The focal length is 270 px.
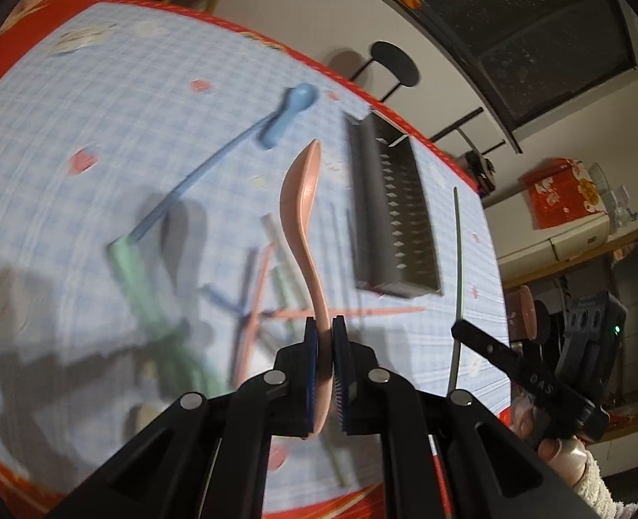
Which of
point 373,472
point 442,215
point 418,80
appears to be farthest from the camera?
point 418,80

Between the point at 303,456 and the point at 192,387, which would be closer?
the point at 192,387

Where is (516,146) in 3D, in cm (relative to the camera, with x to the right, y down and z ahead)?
(130.9, -75.8, 129.1)

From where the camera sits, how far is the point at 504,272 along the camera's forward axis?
1710 millimetres

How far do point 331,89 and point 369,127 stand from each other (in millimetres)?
118

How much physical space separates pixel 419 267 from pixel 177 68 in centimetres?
40.1

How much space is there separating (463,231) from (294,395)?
0.553 m

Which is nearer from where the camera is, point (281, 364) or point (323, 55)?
point (281, 364)

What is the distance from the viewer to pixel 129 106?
7.11 inches

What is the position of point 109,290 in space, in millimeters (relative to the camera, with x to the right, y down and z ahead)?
(-147, 21, 143)

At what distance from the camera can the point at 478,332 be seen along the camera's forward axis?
0.605 feet

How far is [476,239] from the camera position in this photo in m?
0.547

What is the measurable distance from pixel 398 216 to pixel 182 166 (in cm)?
28.8

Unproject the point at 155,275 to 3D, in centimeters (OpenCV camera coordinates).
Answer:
(-11.9, 1.2, 16.7)

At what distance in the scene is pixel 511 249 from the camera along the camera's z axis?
1528 mm

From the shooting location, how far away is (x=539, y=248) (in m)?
1.337

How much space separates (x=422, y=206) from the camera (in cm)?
35.3

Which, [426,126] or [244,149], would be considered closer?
[244,149]

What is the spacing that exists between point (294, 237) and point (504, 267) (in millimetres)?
2061

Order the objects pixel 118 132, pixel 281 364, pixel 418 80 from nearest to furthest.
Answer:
pixel 281 364 → pixel 118 132 → pixel 418 80

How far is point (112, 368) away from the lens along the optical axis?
12.8 cm

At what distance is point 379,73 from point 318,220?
1.170 m

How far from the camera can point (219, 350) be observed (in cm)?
17.9
